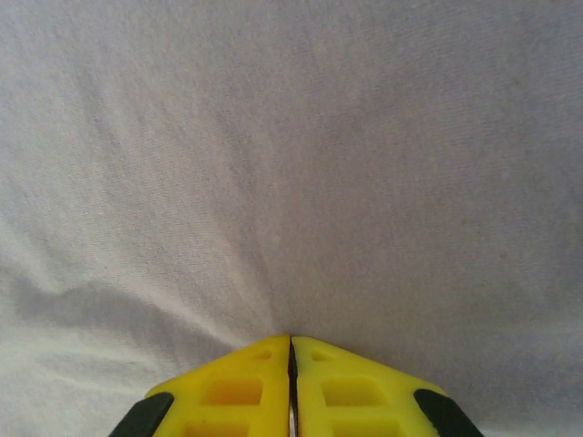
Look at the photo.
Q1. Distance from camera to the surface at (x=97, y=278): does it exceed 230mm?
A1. Nope

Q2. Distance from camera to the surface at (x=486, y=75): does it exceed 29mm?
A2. Yep

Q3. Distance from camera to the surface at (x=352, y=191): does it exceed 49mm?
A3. Yep

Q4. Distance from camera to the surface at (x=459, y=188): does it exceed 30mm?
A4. Yep

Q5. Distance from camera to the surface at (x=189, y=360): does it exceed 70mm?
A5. Yep

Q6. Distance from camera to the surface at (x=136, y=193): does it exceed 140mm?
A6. Nope

